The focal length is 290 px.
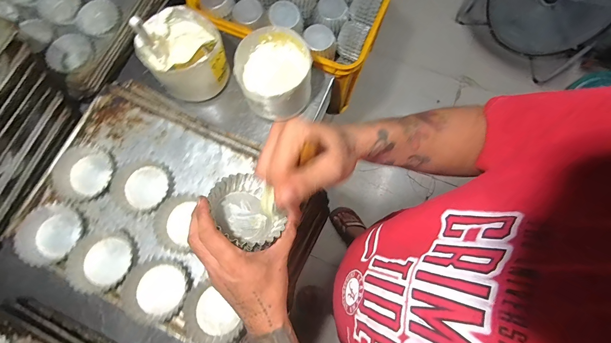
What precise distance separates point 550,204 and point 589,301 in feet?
0.266

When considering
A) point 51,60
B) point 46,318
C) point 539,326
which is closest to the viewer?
point 539,326

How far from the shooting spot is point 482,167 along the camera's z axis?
37.1cm

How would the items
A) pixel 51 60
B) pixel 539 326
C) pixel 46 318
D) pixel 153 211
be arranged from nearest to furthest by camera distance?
pixel 539 326 → pixel 153 211 → pixel 46 318 → pixel 51 60

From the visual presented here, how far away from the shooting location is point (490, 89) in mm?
1656

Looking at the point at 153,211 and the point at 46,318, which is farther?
the point at 46,318

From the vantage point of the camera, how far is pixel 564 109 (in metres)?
0.281

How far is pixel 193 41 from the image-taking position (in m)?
0.713

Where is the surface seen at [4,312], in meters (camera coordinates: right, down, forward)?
(-0.585, 0.274, 0.569)

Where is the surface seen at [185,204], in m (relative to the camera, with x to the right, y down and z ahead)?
(-0.220, 0.060, 0.536)

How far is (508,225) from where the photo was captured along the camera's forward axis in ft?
0.883

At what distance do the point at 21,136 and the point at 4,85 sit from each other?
0.382 feet

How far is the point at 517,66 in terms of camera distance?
1.667 meters

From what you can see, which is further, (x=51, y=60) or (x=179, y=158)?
(x=51, y=60)

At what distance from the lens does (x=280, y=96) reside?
2.051 ft

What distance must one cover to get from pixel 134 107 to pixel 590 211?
672 millimetres

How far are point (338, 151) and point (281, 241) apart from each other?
0.150 meters

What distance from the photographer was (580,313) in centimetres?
18.6

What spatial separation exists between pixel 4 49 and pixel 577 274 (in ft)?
2.830

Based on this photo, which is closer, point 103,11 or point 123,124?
point 123,124

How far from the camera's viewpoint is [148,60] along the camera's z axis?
2.186ft

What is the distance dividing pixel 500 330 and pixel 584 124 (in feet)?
0.622

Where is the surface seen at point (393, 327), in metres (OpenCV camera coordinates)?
(0.100, 0.176, 0.331)
